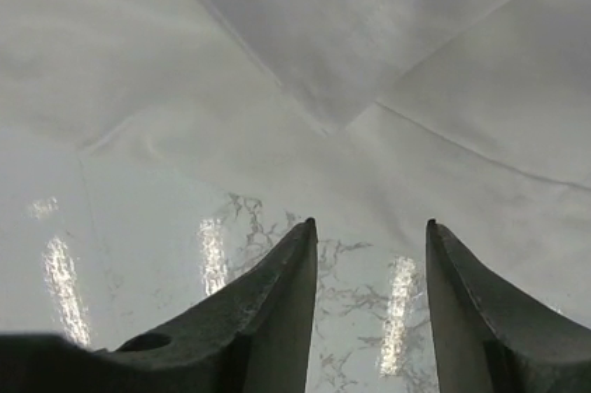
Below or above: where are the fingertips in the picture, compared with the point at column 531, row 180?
below

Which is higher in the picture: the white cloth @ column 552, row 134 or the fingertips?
the white cloth @ column 552, row 134

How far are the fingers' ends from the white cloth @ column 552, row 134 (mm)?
93

